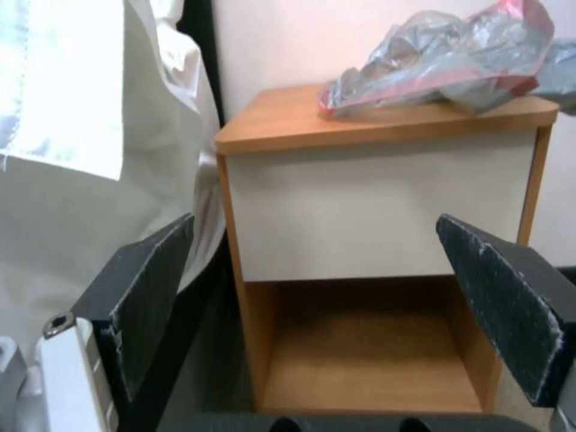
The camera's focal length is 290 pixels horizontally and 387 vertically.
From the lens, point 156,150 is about 8.5 in away.
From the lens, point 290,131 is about 13.5 in away.
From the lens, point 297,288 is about 29.5 in away.
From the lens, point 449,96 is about 11.2 in away.
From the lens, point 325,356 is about 23.2 in away.
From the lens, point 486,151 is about 12.9 in away.
